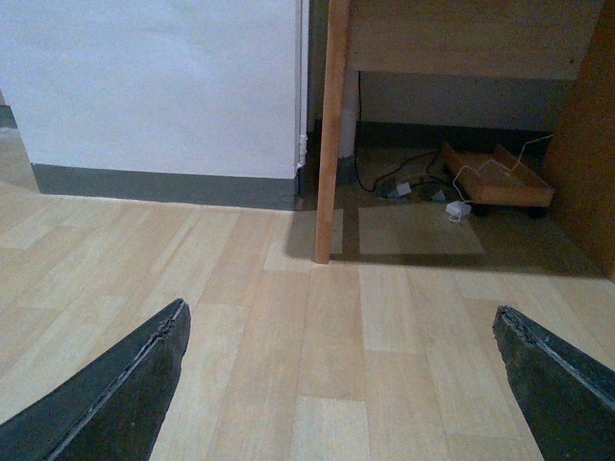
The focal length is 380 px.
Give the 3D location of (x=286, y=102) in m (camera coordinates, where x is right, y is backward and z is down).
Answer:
(-0.054, -1.021, -0.356)

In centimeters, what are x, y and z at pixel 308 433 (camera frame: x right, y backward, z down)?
(0.3, -61.2, 31.8)

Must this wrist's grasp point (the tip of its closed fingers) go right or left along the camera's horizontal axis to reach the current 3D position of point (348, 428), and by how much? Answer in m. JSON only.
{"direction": "right", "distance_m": 0.058}

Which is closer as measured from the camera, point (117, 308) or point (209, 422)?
point (209, 422)

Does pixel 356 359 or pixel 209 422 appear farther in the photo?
pixel 356 359

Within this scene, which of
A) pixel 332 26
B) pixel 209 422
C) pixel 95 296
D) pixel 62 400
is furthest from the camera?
pixel 95 296

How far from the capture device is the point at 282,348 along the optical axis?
2.507ft

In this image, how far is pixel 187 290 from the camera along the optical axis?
0.899m

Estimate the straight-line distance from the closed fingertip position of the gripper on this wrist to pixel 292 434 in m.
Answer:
0.589

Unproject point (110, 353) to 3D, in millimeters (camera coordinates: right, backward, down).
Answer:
(-39, -76, 24)

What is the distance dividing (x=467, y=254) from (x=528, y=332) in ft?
3.459

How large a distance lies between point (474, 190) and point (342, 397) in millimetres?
873

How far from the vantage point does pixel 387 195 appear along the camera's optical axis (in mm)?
1354

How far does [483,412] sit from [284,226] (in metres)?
0.714

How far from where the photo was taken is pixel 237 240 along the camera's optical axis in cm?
108.7

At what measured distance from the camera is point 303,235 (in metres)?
1.123

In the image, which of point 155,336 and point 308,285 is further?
point 308,285

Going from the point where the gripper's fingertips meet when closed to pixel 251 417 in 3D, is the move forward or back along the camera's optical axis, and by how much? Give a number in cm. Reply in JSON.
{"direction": "forward", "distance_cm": 53.3}

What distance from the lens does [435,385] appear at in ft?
2.277

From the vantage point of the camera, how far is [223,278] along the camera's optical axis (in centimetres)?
94.3

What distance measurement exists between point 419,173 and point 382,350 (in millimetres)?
939

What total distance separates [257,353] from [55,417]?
0.720 m

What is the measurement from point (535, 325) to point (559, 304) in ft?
3.219

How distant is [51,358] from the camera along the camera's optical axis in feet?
2.354

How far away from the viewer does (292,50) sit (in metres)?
0.959

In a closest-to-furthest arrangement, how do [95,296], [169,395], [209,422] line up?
[169,395] < [209,422] < [95,296]

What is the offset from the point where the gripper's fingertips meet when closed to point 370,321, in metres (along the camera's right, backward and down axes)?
(0.129, -0.732, 0.165)
